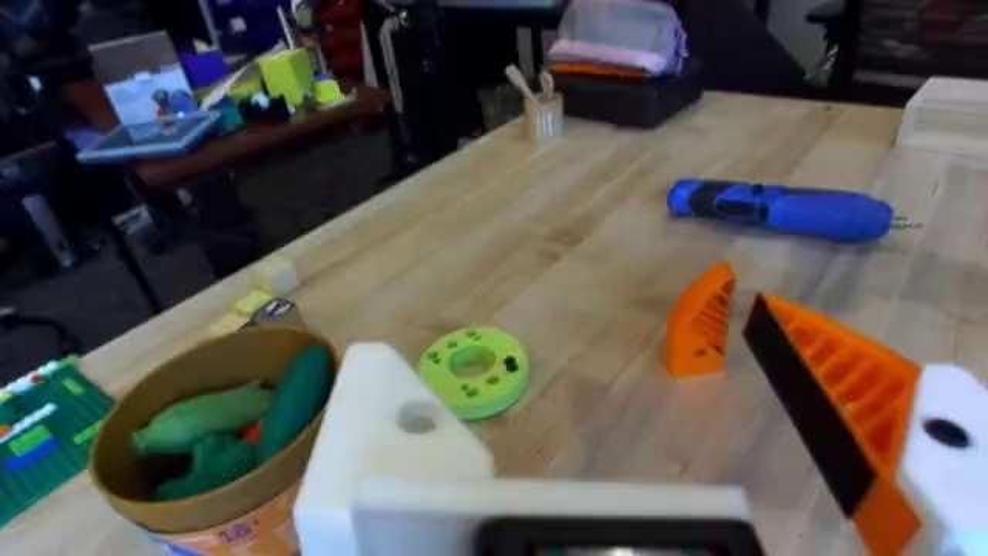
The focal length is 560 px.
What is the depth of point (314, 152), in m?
3.42
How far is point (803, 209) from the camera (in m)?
0.55
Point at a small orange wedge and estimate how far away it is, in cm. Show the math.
Pixel: (703, 315)
Opposite edges: (669, 315), (727, 324)
Apparent size = √((727 - 669)² + (324 - 315)²) = 59 px
Physical size ≈ 4.2 cm
Distance = focal length × physical size / apparent size = 560 × 4.2 / 59 = 39.9 cm
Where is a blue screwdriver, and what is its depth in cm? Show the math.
Pixel: (780, 209)
Opposite edges: (777, 232), (781, 186)
Apparent size = √((781 - 777)² + (232 - 186)²) = 46 px
Physical size ≈ 4.7 cm
Distance = focal length × physical size / apparent size = 560 × 4.7 / 46 = 57.2 cm
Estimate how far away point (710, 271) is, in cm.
41.3
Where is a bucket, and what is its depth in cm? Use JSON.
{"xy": [216, 425], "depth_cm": 36.4}
